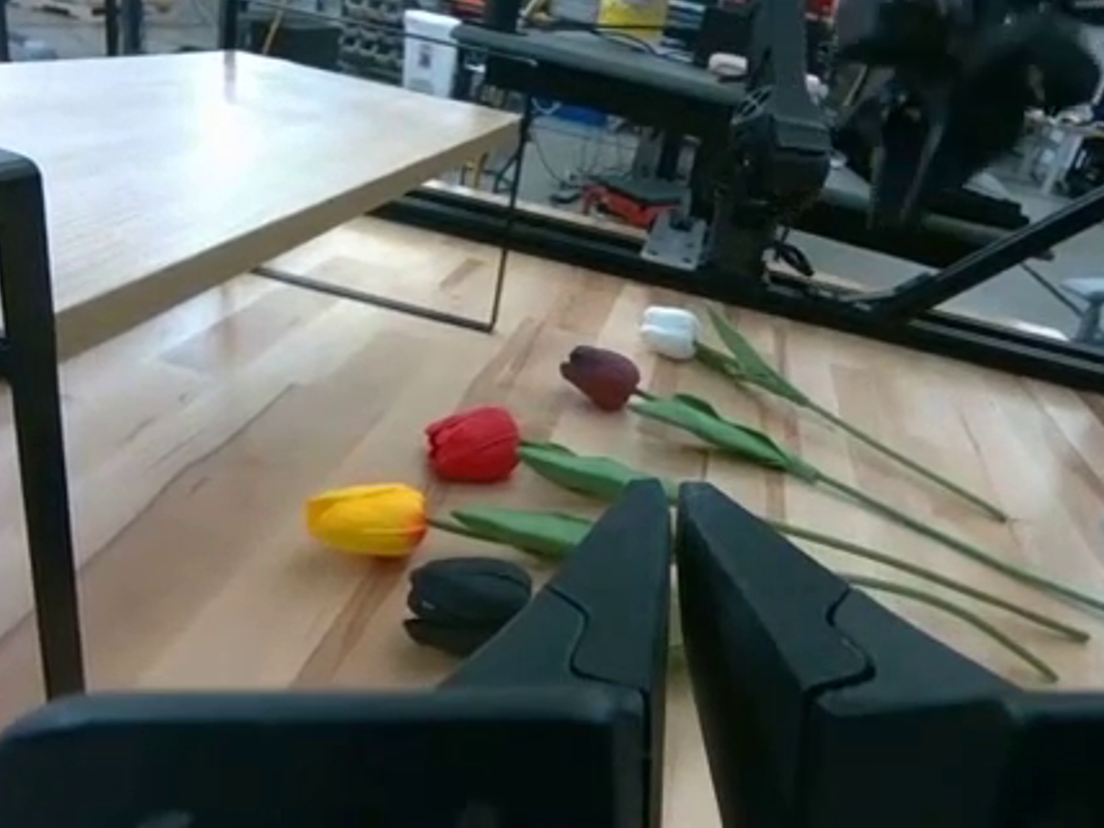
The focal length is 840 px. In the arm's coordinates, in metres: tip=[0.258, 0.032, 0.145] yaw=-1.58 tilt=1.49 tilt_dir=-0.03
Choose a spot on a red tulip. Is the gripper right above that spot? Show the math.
Red tulip: at (473, 439)
Going straight down, the gripper lands: below the image
Offset right in the image ≈ -0.044 m
Offset up in the image ≈ 0.271 m
Image right, in the arm's axes = (cos(yaw), sin(yaw)) = (cos(-1.58), sin(-1.58)) = (-0.009, -1.000)
Image up, in the arm's axes = (-sin(yaw), cos(yaw)) = (1.000, -0.009)
Move = offset right × image right + offset up × image up = -0.044 × (-0.009, -1.000) + 0.271 × (1.000, -0.009) = (0.271, 0.042) m
Target = tip + move = (0.258, 0.032) + (0.271, 0.042) = (0.529, 0.074) m
Length of the move = √(0.271² + 0.042²) = 0.274 m
Lined up (within 0.02 m)? 0.274 ≥ 0.02, so no
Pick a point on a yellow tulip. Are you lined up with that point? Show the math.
Yellow tulip: at (364, 519)
Going straight down, the gripper lands: below the image
Offset right in the image ≈ -0.078 m
Offset up in the image ≈ 0.192 m
Image right, in the arm's axes = (cos(yaw), sin(yaw)) = (cos(-1.58), sin(-1.58)) = (-0.009, -1.000)
Image up, in the arm's axes = (-sin(yaw), cos(yaw)) = (1.000, -0.009)
Move = offset right × image right + offset up × image up = -0.078 × (-0.009, -1.000) + 0.192 × (1.000, -0.009) = (0.193, 0.076) m
Target = tip + move = (0.258, 0.032) + (0.193, 0.076) = (0.451, 0.108) m
Length of the move = √(0.193² + 0.076²) = 0.207 m
Lined up (within 0.02 m)? 0.207 ≥ 0.02, so no
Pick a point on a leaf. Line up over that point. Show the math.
Leaf: at (542, 532)
Going straight down, the gripper lands: below the image
Offset right in the image ≈ -0.005 m
Offset up in the image ≈ 0.208 m
Image right, in the arm's axes = (cos(yaw), sin(yaw)) = (cos(-1.58), sin(-1.58)) = (-0.009, -1.000)
Image up, in the arm's axes = (-sin(yaw), cos(yaw)) = (1.000, -0.009)
Move = offset right × image right + offset up × image up = -0.005 × (-0.009, -1.000) + 0.208 × (1.000, -0.009) = (0.208, 0.003) m
Target = tip + move = (0.258, 0.032) + (0.208, 0.003) = (0.466, 0.035) m
Length of the move = √(0.208² + 0.003²) = 0.208 m
Lined up to begin with (within 0.02 m)? 0.208 ≥ 0.02, so no
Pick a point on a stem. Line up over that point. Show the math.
Stem: at (886, 509)
Going straight down, the gripper lands: below the image
Offset right in the image ≈ 0.193 m
Offset up in the image ≈ 0.312 m
Image right, in the arm's axes = (cos(yaw), sin(yaw)) = (cos(-1.58), sin(-1.58)) = (-0.009, -1.000)
Image up, in the arm's axes = (-sin(yaw), cos(yaw)) = (1.000, -0.009)
Move = offset right × image right + offset up × image up = 0.193 × (-0.009, -1.000) + 0.312 × (1.000, -0.009) = (0.310, -0.196) m
Target = tip + move = (0.258, 0.032) + (0.310, -0.196) = (0.568, -0.164) m
Length of the move = √(0.310² + (-0.196)²) = 0.367 m
Lined up to begin with (within 0.02 m)? 0.367 ≥ 0.02, so no
